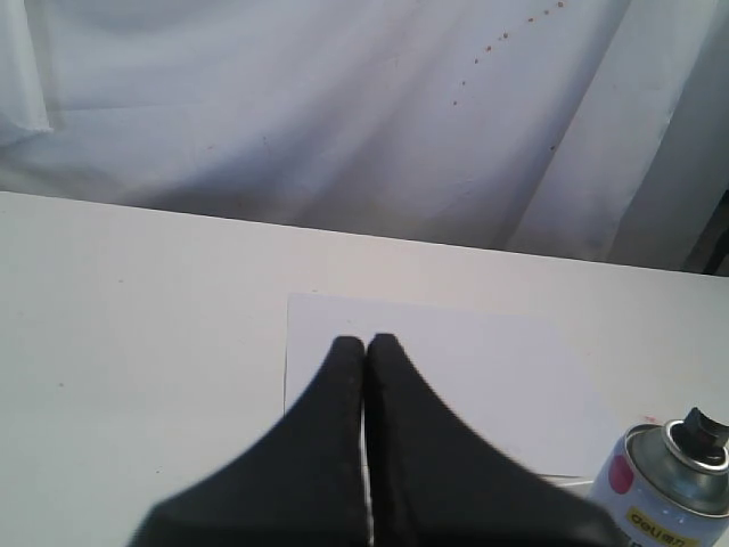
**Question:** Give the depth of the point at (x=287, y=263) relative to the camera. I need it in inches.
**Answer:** 26 in

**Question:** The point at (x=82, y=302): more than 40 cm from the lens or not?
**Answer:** yes

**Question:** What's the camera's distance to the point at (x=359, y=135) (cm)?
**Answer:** 89 cm

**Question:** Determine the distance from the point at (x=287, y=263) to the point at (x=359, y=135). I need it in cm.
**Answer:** 30 cm

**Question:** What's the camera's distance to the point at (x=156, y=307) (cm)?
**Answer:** 56 cm

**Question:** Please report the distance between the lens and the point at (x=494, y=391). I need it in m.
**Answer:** 0.54 m

